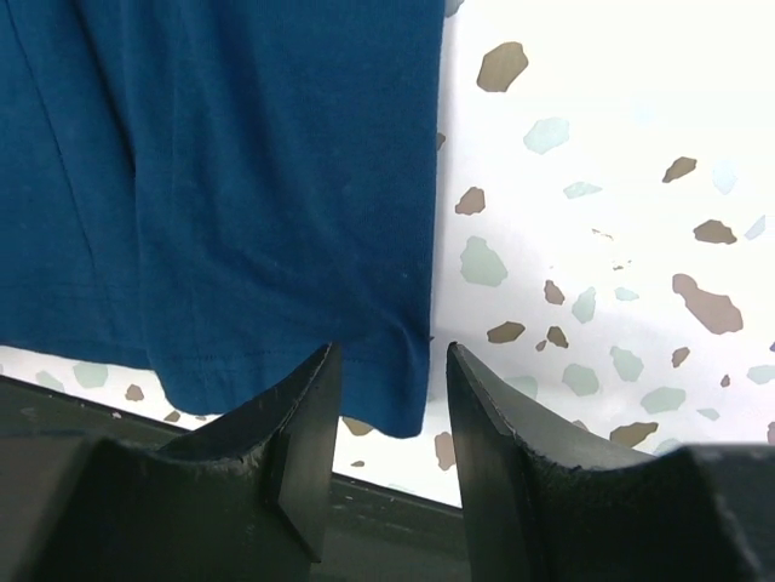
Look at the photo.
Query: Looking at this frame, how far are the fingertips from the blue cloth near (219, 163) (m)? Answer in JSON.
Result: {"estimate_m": 0.088}
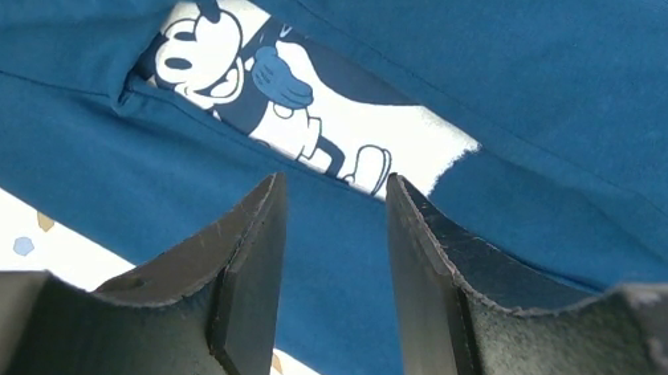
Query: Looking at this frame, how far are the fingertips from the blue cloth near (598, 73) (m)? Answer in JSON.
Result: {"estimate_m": 0.111}
